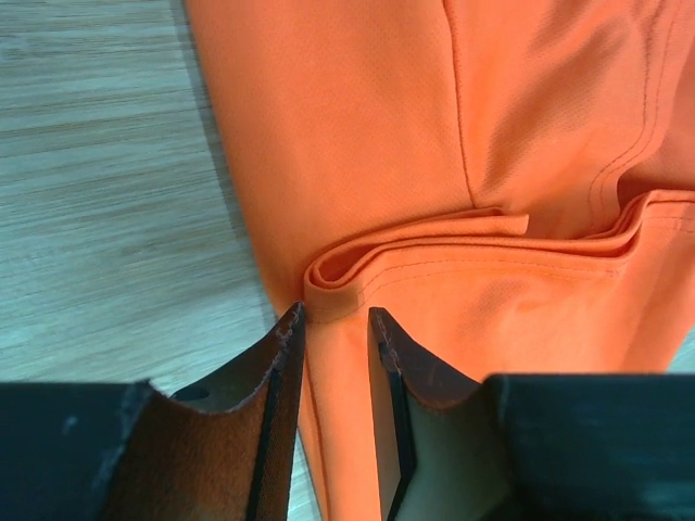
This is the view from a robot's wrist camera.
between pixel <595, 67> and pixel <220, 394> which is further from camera pixel <595, 67>
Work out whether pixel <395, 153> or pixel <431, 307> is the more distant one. pixel <431, 307>
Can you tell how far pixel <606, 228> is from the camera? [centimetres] 19.8
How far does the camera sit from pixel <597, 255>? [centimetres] 19.1
